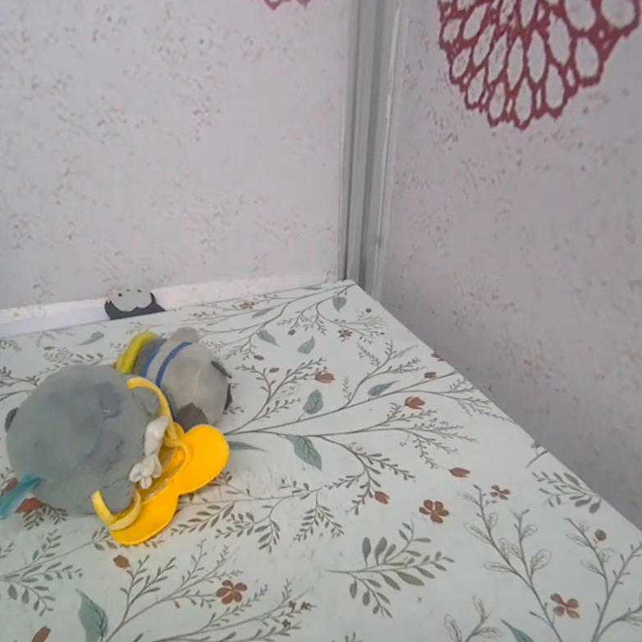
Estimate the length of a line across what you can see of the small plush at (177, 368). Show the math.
Physical size: about 8.2 cm
Opposite edges: (139, 334), (225, 411)
Size in pixels = sqrt((225 - 139)^2 + (411 - 334)^2) = 115 px
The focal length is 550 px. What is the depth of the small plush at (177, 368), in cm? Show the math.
Depth = focal length * physical size / size in pixels = 550 * 8.2 / 115 = 39.2 cm
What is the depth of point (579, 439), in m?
0.402
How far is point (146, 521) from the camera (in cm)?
30.9
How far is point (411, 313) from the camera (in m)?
0.584
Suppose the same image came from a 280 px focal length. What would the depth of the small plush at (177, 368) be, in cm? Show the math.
Depth = focal length * physical size / size in pixels = 280 * 8.2 / 115 = 20.0 cm
